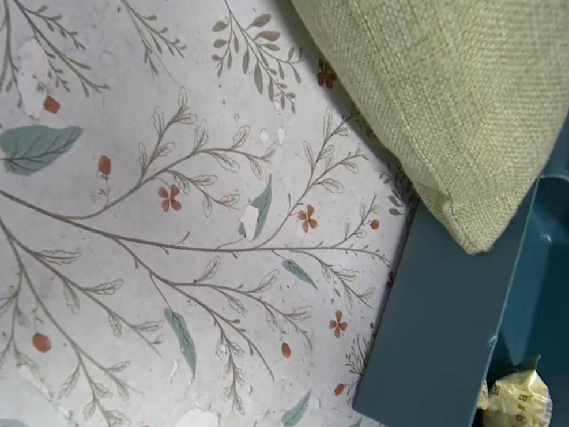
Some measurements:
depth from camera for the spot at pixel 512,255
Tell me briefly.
23.1 cm, roughly.

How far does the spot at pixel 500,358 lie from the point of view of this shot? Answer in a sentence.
I'd estimate 34.7 cm.

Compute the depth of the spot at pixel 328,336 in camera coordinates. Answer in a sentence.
It's roughly 23.3 cm from the lens.

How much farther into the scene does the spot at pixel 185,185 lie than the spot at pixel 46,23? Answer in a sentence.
That's about 3.7 cm.

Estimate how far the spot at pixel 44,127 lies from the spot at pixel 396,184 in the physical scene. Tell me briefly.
Roughly 21.9 cm in a straight line.

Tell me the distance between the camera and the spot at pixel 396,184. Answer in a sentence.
Its depth is about 28.4 cm.

